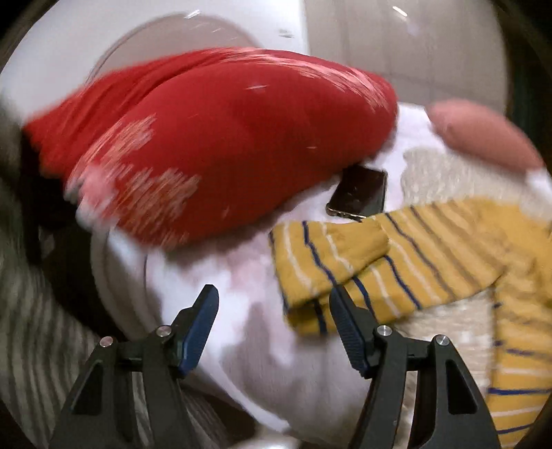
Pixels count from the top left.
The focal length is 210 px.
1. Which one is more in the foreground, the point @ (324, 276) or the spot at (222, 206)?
the point @ (324, 276)
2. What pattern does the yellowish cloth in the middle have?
It has dark blue stripes on a yellowish tan background.
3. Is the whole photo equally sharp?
No, the middle is fairly clear while the outer parts are blurred.
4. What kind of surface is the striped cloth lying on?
A pale, fabric-covered surface
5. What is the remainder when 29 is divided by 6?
The remainder is 5, since 6 times 4 is 24.
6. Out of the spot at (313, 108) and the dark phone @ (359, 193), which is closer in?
the spot at (313, 108)
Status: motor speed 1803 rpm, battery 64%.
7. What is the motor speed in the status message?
1803 rpm
